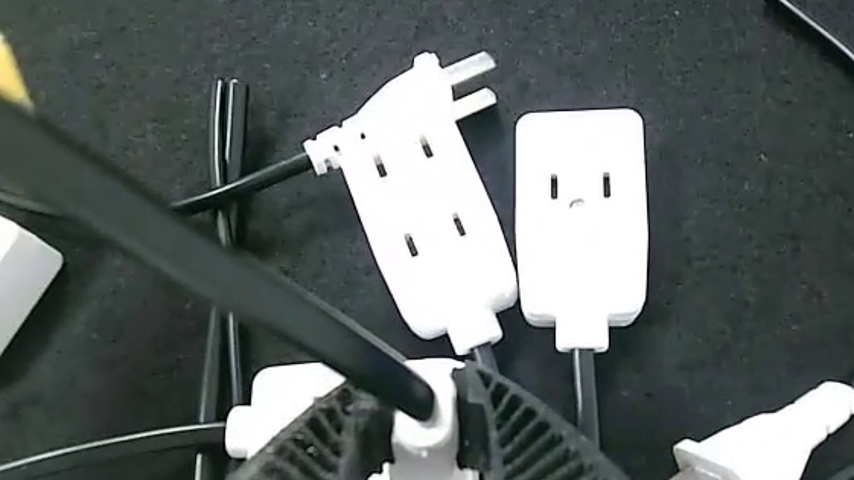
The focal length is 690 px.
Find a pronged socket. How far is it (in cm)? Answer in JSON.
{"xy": [422, 221], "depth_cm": 15.7}
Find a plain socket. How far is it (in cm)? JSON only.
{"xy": [580, 215], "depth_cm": 15.5}
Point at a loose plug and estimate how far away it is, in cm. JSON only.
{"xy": [748, 467], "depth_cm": 13.4}
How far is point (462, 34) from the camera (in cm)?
19.7
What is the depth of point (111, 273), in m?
0.184
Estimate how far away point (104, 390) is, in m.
0.173
